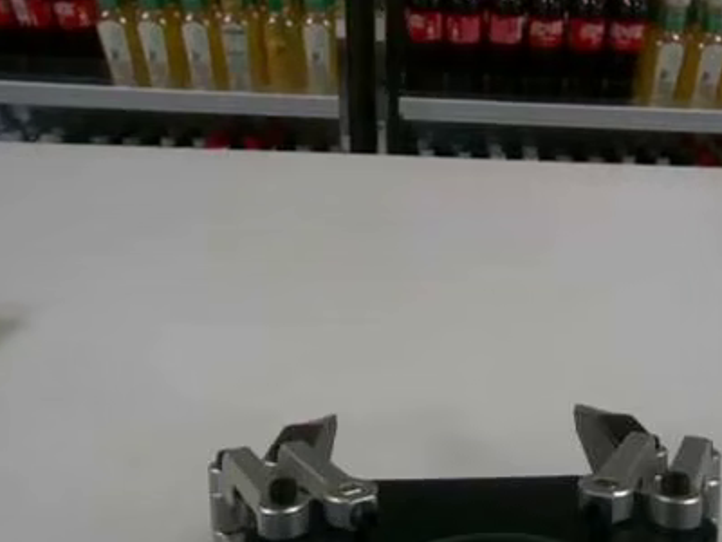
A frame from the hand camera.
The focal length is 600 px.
depth of pixel x=318, y=71 relative to pixel x=71, y=342, how much more Around 72.2 centimetres
depth of pixel x=101, y=141 relative to pixel x=338, y=105, how much more Around 26.1 centimetres
depth of pixel x=318, y=167 relative to pixel x=8, y=280, how much more Around 17.1 centimetres
